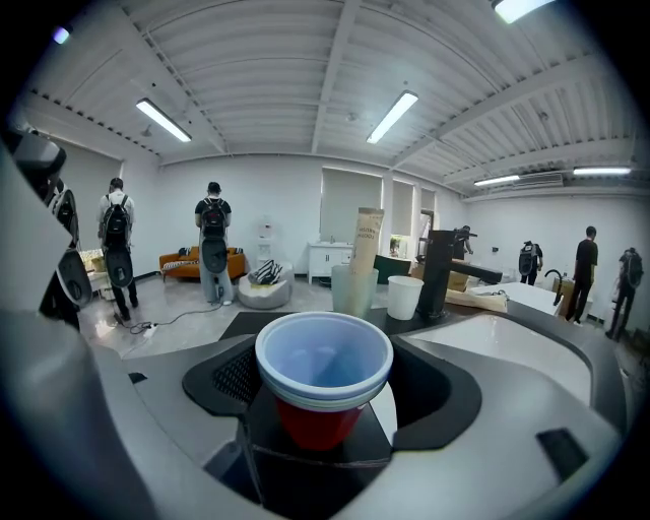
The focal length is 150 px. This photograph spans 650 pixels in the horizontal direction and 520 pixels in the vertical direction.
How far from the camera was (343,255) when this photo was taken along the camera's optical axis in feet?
9.78

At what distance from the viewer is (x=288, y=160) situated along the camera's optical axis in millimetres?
2905

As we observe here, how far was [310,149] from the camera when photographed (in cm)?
271.8

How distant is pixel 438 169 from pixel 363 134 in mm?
2217

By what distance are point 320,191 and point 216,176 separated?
2337 millimetres

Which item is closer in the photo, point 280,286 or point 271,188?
point 280,286

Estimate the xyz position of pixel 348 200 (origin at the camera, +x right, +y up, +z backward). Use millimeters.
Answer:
(508, 1374, -3288)

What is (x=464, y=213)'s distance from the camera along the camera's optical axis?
3.75 m

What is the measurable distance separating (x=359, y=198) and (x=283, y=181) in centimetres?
170.1

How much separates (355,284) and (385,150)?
3632mm

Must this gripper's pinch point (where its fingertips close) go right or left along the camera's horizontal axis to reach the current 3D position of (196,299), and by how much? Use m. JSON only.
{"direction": "left", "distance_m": 1.902}

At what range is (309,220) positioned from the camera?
3.19 meters

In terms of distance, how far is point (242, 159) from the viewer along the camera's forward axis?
272.5 centimetres

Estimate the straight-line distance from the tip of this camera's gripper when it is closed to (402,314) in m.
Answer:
0.21

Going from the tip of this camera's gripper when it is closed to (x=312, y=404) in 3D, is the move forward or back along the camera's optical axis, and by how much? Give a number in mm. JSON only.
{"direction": "back", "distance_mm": 51}

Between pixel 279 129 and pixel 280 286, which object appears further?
pixel 279 129

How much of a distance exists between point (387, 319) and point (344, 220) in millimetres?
3260

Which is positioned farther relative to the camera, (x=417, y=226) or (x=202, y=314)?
(x=417, y=226)

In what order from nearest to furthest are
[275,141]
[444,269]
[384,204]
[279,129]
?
[444,269] < [279,129] < [275,141] < [384,204]

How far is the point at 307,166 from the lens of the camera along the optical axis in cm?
298.9

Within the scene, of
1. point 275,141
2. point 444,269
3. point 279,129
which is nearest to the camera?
point 444,269

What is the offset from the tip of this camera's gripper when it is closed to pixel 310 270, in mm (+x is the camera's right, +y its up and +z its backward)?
(-301, -120, -2841)

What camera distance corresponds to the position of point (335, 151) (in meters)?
2.80

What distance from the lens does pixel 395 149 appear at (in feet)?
8.56

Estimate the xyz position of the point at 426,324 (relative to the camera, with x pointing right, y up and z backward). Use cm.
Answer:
(17.9, -11.2, -23.6)

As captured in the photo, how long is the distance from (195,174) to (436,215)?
6.20 metres

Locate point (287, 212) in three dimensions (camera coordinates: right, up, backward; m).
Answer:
(-0.803, 1.029, -3.088)
